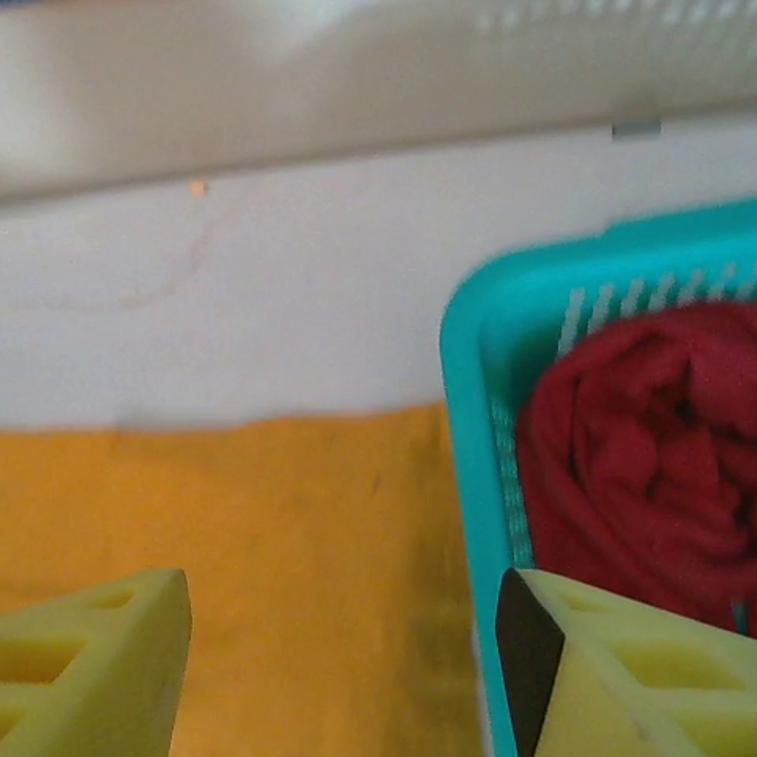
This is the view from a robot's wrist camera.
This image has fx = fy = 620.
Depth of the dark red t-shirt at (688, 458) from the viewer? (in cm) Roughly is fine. 23 cm
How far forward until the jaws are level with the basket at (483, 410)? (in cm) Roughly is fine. 12 cm
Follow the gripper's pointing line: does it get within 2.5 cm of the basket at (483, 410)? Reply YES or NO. NO
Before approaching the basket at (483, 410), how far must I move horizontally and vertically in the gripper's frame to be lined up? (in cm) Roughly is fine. Right 5 cm, then down 3 cm
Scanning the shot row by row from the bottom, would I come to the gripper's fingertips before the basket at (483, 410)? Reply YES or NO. YES
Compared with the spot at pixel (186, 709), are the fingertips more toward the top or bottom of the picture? Top
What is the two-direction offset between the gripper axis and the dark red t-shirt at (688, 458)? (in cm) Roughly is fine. Right 13 cm, then down 6 cm
